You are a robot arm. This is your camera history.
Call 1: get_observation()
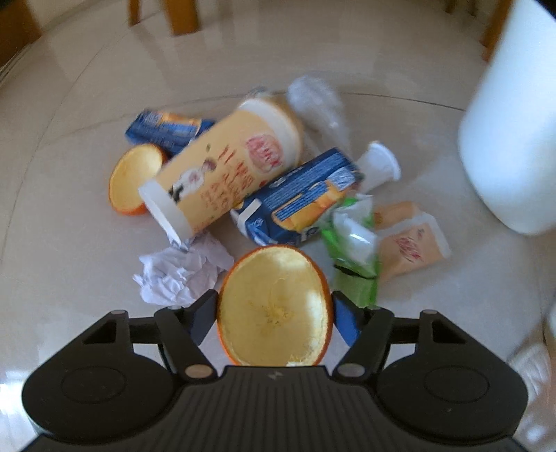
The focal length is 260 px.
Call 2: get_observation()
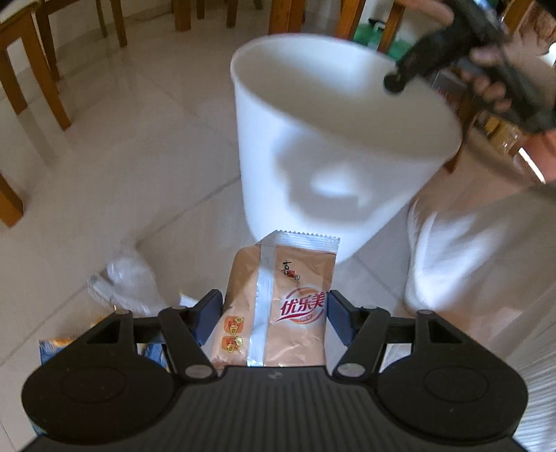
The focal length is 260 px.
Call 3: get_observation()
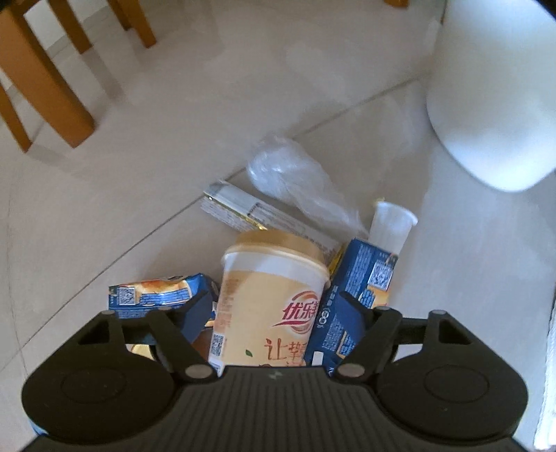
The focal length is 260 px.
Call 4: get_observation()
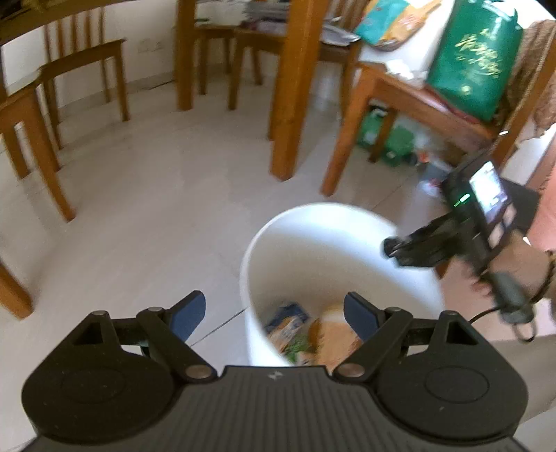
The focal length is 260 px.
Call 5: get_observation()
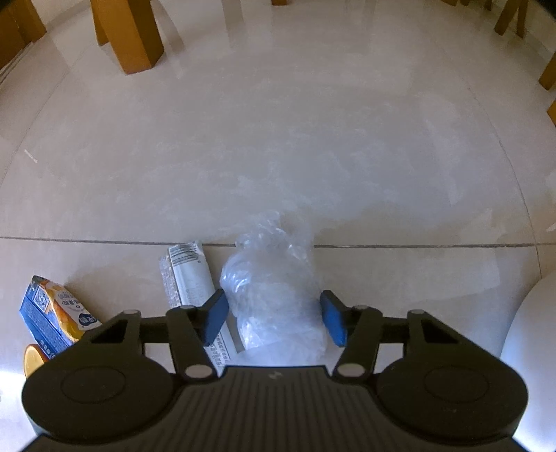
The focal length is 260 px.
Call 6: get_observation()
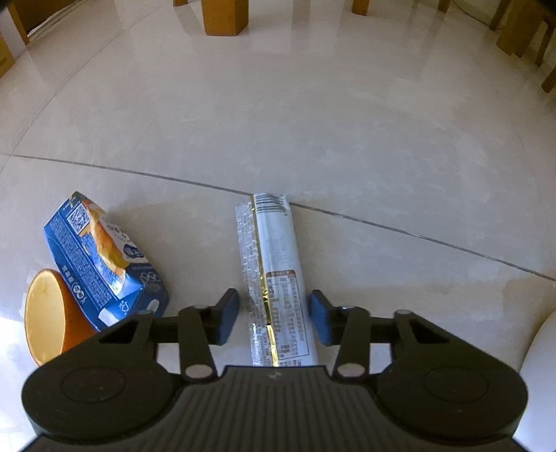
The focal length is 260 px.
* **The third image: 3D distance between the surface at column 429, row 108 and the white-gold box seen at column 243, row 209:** 29 cm.
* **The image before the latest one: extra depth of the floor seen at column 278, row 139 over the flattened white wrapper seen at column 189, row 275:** 6 cm.
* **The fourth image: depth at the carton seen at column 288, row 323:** 43 cm.
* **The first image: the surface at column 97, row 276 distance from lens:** 21 cm.
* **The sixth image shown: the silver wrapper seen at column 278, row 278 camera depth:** 14 cm.
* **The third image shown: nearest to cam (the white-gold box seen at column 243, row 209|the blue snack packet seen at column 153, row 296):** The blue snack packet.
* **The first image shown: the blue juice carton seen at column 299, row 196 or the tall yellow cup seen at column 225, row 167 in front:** The tall yellow cup.
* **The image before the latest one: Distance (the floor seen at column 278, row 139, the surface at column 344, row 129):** 7 cm.
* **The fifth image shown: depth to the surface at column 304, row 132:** 25 cm.
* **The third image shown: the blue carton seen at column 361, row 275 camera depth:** 19 cm.
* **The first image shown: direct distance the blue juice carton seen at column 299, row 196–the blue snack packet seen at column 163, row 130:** 16 cm.
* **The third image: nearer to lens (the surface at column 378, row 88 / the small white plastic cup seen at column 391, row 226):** The small white plastic cup seen at column 391, row 226.
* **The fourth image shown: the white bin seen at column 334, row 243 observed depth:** 36 cm.
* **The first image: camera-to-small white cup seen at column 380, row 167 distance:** 22 cm.
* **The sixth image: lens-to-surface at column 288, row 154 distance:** 21 cm.
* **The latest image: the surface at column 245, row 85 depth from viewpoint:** 25 cm.
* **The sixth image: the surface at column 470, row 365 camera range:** 5 cm.
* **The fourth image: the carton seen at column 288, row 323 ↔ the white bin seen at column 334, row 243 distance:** 17 cm.
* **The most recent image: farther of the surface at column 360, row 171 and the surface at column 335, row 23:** The surface at column 335, row 23.
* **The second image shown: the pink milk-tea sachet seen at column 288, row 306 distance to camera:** 12 cm.
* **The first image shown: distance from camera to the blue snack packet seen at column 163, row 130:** 24 cm.
